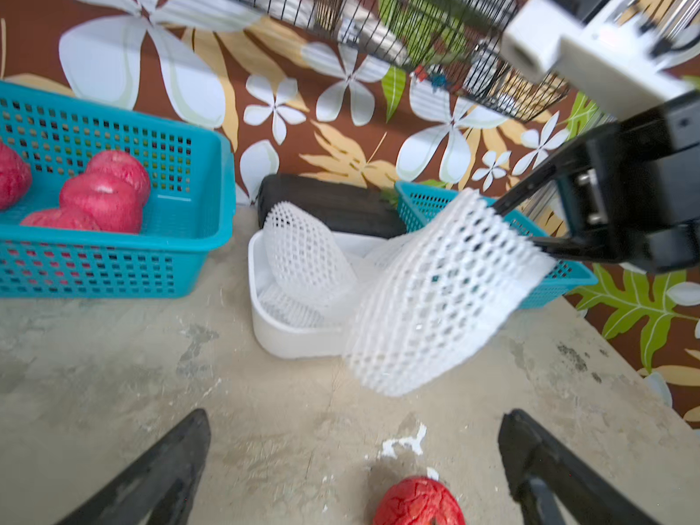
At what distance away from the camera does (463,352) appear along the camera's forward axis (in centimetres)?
17.2

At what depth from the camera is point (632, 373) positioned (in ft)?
1.81

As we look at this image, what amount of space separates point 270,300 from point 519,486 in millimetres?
271

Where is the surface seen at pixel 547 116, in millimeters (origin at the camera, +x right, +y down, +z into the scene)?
(438, -304, 643)

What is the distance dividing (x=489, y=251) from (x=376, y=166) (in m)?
0.46

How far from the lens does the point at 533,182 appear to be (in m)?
0.16

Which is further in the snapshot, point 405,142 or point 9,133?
point 405,142

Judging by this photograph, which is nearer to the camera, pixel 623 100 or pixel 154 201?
pixel 623 100

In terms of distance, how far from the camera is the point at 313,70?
455 millimetres

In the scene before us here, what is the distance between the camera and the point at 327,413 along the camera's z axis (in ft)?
1.01

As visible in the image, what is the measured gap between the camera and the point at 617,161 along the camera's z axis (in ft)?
0.46

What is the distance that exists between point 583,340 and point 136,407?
716 millimetres

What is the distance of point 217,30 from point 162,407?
42.4 centimetres

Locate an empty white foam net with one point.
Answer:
[430, 300]

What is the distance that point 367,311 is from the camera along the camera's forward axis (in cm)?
18.2

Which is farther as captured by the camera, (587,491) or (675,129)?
(675,129)

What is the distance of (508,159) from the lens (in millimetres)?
688

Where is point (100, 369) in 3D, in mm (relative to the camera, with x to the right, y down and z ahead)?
(-222, 89, 271)
